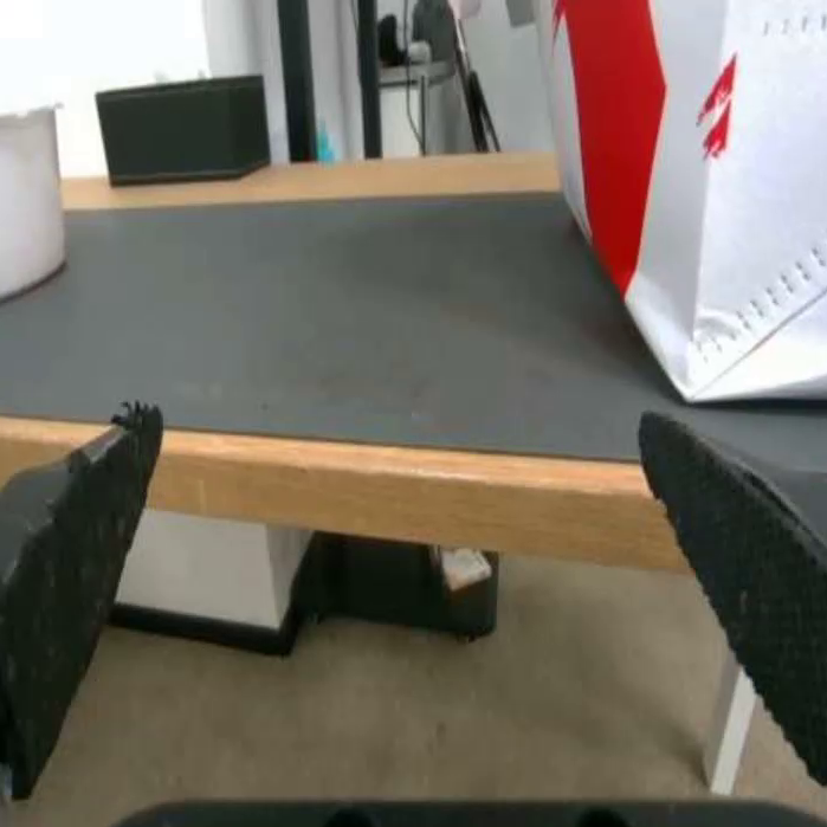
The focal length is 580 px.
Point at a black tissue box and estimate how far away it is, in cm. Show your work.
Location: (167, 131)
Edge pixels: (103, 140), (267, 124)
Size in pixels = √((267 − 103)² + (140 − 124)²) = 165 px
Real size ≈ 23.0 cm
Distance from the camera = focal length × real size ÷ size in pixels = 580 × 23.0 ÷ 165 = 80.8 cm
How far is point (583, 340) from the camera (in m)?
0.30
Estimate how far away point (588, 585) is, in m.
1.30
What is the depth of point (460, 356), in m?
0.30
